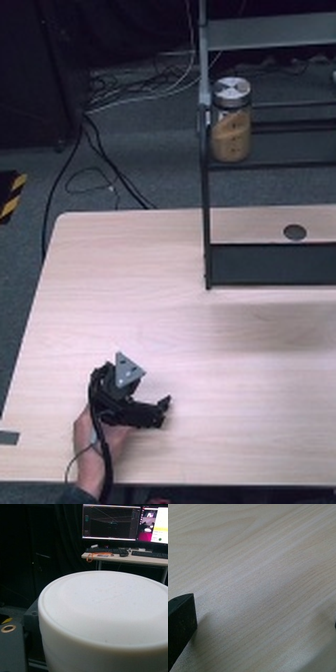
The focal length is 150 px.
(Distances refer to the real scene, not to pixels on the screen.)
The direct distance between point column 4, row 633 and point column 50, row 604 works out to 0.03 meters.
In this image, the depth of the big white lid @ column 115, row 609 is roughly 0.07 meters.
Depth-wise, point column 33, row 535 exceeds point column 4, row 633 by 1.37 meters.
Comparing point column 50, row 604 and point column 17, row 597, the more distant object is point column 17, row 597.
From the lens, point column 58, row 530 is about 2.02 meters away.
